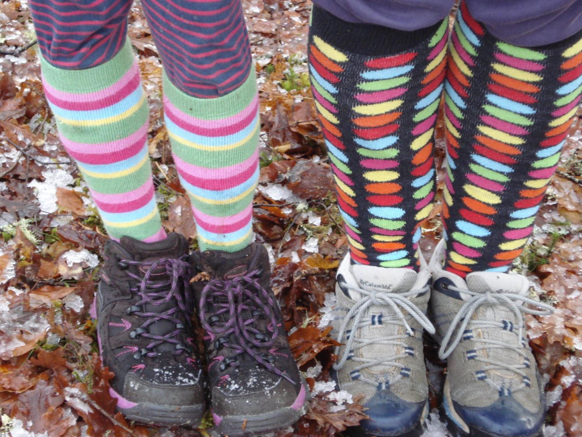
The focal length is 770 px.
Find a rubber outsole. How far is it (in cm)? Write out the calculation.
Position in the image: (164, 415)
Edges: (117, 409), (203, 416)
Size in pixels = sqrt((203 - 117)^2 + (416 - 409)^2) = 86 px
Actual size ≈ 9.2 cm
Distance = focal length * actual size / size in pixels = 770 * 9.2 / 86 = 82.4 cm
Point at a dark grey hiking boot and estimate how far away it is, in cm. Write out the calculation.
Position in the image: (149, 331)
Edges: (137, 240), (163, 424)
Size in pixels = sqrt((163 - 137)^2 + (424 - 240)^2) = 186 px
Actual size ≈ 21.0 cm
Distance = focal length * actual size / size in pixels = 770 * 21.0 / 186 = 86.9 cm
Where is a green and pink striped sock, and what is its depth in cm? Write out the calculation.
Position in the image: (108, 141)
Edges: (85, 69), (139, 239)
Size in pixels = sqrt((139 - 85)^2 + (239 - 69)^2) = 178 px
Actual size ≈ 18.4 cm
Distance = focal length * actual size / size in pixels = 770 * 18.4 / 178 = 79.6 cm
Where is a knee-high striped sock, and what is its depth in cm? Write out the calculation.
Position in the image: (378, 130)
Edges: (369, 25), (390, 265)
Size in pixels = sqrt((390 - 369)^2 + (265 - 25)^2) = 241 px
Actual size ≈ 24.9 cm
Distance = focal length * actual size / size in pixels = 770 * 24.9 / 241 = 79.6 cm
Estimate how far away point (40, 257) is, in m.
1.05
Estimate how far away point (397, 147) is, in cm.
80.4
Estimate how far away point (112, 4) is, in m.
0.69
